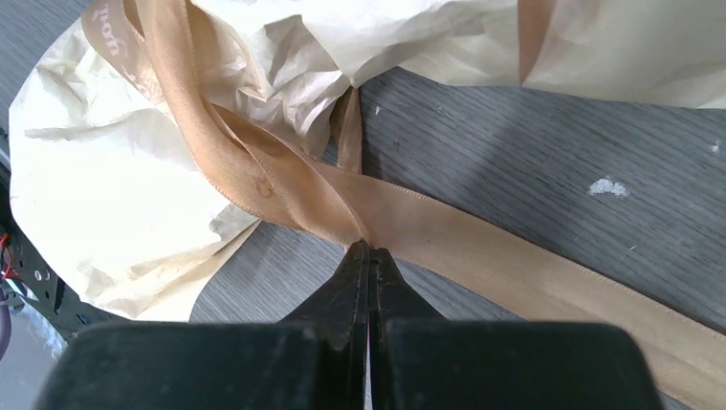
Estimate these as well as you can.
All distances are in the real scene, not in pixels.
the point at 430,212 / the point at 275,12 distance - 3.3 inches
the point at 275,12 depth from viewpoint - 3.8 inches
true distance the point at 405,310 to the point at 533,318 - 3.1 inches
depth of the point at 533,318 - 5.6 inches
